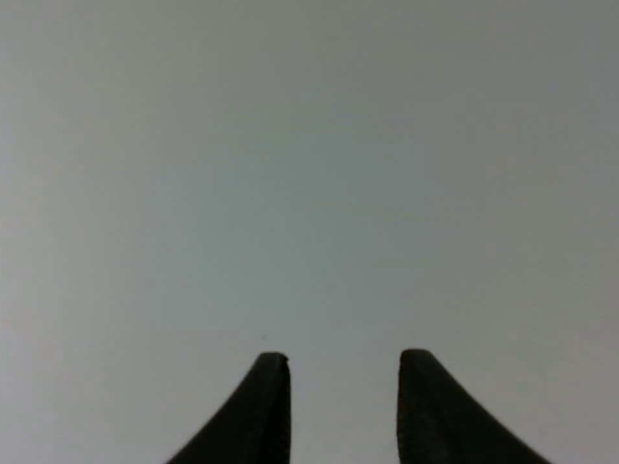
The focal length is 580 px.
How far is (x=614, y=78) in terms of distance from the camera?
0.488 meters

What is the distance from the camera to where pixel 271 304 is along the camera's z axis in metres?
0.540

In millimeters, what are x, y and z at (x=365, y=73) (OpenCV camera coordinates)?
(48, -137, 507)

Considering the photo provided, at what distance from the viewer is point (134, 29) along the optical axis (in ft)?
1.709

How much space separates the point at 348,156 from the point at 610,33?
0.781ft

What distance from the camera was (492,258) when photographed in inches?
20.50

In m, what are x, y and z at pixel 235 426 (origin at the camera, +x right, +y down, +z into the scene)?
(-0.011, 0.029, 0.087)

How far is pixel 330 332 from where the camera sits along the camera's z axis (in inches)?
21.47

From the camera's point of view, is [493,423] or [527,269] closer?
[493,423]

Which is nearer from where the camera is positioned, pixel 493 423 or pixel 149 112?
pixel 493 423

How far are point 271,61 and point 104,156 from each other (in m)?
0.175

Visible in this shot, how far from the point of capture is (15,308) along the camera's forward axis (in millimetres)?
573

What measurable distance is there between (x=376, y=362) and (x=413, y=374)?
1.489 ft

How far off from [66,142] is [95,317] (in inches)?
6.48

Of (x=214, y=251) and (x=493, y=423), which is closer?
(x=493, y=423)

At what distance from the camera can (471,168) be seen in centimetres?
51.1

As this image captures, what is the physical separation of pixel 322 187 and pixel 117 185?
18.7 cm

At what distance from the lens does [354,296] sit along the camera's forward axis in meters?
0.537

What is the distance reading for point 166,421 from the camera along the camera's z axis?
55.7 centimetres

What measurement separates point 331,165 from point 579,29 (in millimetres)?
235

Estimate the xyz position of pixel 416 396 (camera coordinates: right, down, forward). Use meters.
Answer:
(0.018, 0.027, 0.097)
